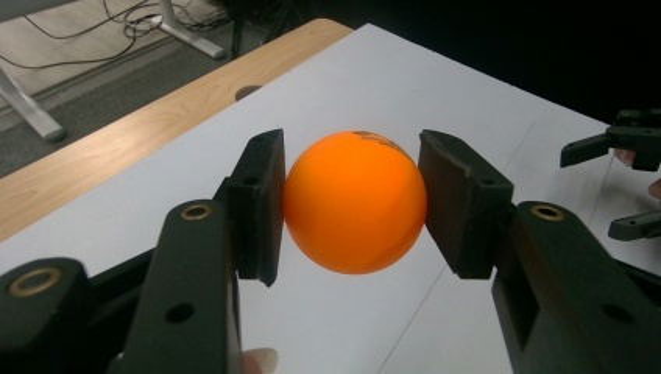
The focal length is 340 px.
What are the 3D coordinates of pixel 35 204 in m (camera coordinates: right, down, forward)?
(-0.292, 0.017, 0.332)

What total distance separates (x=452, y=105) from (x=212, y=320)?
1.484 feet

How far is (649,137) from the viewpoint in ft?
0.94

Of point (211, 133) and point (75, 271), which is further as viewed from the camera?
point (211, 133)

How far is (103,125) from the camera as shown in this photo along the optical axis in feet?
4.43

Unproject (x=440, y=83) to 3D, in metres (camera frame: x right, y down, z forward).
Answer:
(0.155, -0.146, 0.475)

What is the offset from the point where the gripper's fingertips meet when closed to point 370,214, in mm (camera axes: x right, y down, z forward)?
(5, 11, -23)

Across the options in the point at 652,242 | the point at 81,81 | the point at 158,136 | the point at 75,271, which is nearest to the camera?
the point at 75,271

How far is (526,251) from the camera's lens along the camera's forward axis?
2.69 inches

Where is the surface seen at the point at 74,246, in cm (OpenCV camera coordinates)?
(-21.7, 5.1, 28.4)

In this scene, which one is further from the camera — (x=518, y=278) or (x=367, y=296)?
(x=367, y=296)

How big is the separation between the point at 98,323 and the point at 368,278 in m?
0.24

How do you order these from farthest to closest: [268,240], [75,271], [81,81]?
[81,81], [268,240], [75,271]

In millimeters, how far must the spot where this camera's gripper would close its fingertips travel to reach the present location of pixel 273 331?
187

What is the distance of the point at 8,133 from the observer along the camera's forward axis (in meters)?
1.28

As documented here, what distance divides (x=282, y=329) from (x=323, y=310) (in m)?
0.03

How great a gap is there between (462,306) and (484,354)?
0.122ft

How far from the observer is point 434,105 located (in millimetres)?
442

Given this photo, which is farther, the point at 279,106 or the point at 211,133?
the point at 279,106

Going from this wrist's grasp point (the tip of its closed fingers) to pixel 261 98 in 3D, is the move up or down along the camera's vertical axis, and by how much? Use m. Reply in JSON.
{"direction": "up", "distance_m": 0.106}

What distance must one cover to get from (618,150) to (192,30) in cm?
204.2

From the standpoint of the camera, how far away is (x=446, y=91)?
465 mm

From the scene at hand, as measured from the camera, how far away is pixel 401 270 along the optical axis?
0.950 ft

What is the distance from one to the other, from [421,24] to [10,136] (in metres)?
1.61

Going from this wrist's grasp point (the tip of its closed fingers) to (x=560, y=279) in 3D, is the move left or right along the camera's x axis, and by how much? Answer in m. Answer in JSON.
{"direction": "right", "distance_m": 0.035}

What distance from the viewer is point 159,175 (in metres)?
0.34

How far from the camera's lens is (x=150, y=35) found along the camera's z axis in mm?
1809
